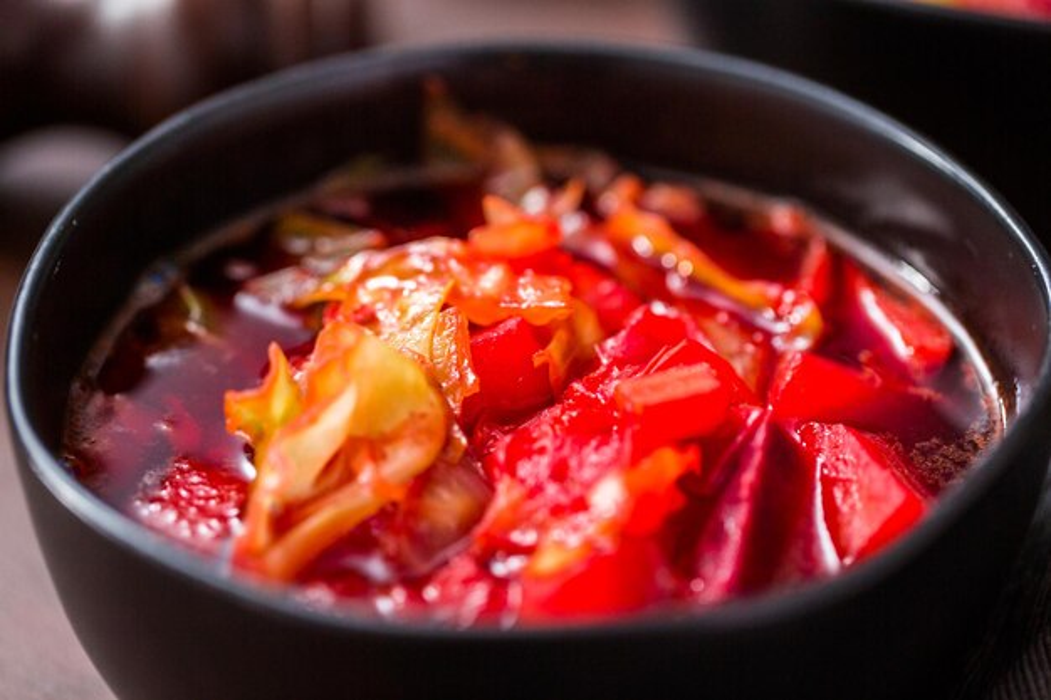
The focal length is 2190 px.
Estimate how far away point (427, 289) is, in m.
0.32
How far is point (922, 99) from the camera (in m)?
0.39
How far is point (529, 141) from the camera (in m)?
0.40
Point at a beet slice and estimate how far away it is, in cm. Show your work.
Location: (860, 489)
Edge pixels: (821, 423), (888, 543)
Size in pixels = √((888 - 821)² + (543 - 423)²) = 137 px
Physical size ≈ 1.8 cm
Depth = focal length × physical size / size in pixels = 2190 × 1.8 / 137 = 28.8 cm
